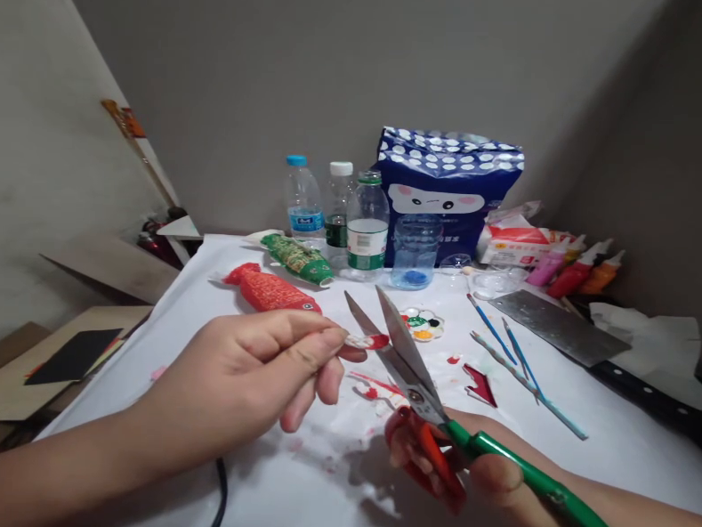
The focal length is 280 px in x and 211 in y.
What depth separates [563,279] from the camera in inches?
16.94

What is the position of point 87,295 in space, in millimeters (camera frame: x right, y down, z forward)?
(-1492, 248, 1643)

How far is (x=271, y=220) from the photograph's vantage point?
0.648 metres

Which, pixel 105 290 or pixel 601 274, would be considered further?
pixel 105 290

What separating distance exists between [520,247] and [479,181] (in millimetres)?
189

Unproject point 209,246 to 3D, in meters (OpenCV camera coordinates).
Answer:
(-0.308, -0.047, 0.634)

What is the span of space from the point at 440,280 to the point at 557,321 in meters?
0.190

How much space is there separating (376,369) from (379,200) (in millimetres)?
303

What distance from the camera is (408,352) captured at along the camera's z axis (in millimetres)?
145

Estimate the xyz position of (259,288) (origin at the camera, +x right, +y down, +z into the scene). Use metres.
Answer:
(-0.124, 0.046, 0.383)

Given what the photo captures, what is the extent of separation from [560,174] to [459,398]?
1.851 ft

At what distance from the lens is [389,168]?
1.353 ft

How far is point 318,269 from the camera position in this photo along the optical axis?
17.86 inches

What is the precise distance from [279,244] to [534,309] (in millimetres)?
451

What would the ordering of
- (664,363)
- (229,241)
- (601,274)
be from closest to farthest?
1. (664,363)
2. (601,274)
3. (229,241)

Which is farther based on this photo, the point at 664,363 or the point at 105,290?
the point at 105,290

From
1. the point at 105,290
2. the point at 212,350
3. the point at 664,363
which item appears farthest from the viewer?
the point at 105,290

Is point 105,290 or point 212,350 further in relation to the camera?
point 105,290

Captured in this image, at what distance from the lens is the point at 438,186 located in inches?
16.16

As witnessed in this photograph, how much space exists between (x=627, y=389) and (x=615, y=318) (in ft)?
0.412

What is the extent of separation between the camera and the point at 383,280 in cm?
49.3

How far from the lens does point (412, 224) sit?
0.410 metres

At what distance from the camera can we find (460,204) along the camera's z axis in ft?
1.429
